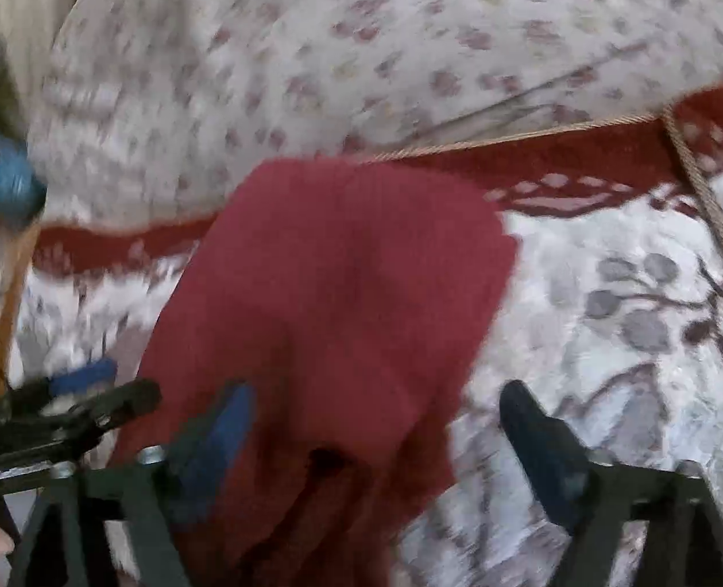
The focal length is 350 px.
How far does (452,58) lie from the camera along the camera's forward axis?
0.282m

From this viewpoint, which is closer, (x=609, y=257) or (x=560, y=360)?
(x=560, y=360)

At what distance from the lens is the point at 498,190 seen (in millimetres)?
262

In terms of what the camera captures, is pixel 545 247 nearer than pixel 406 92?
Yes

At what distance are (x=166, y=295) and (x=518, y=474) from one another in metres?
0.343

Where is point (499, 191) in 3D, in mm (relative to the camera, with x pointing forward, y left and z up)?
(260, -110, 82)

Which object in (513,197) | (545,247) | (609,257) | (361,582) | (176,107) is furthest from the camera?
(176,107)

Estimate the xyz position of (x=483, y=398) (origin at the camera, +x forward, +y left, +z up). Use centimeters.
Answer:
(15.5, -5.7, -5.0)

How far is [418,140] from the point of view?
33.5 centimetres

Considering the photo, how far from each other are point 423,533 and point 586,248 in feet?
0.614

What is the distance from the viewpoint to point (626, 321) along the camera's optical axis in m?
0.147

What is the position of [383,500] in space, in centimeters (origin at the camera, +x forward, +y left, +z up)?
(13.4, -0.9, -9.0)

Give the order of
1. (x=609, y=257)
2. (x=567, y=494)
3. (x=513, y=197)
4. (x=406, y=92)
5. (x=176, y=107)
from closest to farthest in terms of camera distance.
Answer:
(x=567, y=494), (x=609, y=257), (x=513, y=197), (x=406, y=92), (x=176, y=107)

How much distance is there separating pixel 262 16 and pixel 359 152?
0.219 metres

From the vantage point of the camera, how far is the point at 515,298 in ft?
0.616

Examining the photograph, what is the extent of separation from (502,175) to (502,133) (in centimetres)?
6.6

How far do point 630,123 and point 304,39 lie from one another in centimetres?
36.1

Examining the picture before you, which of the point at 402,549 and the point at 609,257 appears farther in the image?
the point at 609,257

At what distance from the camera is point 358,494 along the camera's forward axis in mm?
136

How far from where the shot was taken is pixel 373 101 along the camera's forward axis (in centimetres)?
32.5

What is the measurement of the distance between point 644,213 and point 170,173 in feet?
1.841

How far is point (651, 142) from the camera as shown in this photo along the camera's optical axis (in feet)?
0.741

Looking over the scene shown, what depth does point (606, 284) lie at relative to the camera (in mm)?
167
